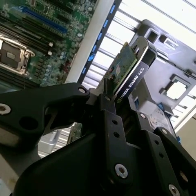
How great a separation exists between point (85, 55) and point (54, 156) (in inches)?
7.51

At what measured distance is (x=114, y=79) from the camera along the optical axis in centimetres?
14.4

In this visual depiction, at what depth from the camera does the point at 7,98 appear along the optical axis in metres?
0.074

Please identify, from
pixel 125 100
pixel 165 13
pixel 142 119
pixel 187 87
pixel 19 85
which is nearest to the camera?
pixel 142 119

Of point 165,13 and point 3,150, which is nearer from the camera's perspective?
point 3,150

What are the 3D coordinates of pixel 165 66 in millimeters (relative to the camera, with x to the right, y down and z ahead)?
(173, -81, 402)

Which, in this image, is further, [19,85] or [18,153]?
[19,85]

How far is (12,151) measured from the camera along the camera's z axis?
6.5 cm

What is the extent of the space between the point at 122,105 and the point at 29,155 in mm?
85

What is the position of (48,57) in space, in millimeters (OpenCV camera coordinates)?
(-117, -98, 396)

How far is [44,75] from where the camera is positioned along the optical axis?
0.422m

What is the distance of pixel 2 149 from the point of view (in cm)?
6.4

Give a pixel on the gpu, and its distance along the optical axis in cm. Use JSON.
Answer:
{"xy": [128, 73], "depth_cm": 12.5}

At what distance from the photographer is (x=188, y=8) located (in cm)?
33.8

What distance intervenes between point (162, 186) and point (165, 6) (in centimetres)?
38.4

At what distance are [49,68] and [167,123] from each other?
32.8 cm

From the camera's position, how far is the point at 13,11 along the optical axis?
349mm

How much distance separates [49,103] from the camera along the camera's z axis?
0.276ft
